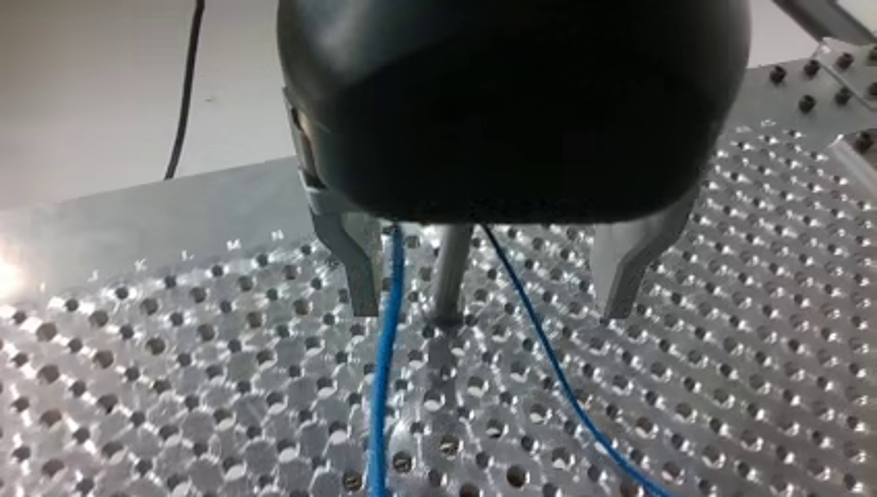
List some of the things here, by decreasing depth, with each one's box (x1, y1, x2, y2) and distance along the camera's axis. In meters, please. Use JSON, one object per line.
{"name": "black screw", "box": [393, 454, 414, 474], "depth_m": 0.245}
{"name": "metal rod", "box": [434, 224, 474, 325], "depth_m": 0.243}

